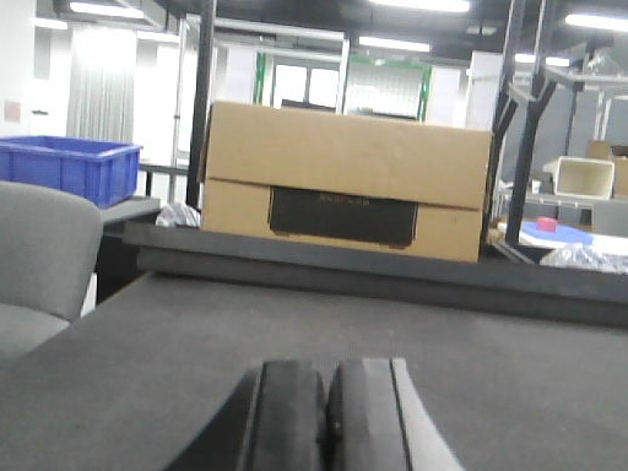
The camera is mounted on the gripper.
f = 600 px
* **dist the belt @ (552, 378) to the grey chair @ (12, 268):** 98.0 centimetres
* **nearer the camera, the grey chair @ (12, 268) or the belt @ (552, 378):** the belt
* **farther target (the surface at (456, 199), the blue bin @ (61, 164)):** the blue bin @ (61, 164)
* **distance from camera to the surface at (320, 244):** 93.7 centimetres
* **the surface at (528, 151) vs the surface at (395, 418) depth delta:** 169.3 centimetres
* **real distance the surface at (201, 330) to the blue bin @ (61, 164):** 88.7 centimetres
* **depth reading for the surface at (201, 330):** 73.2 centimetres
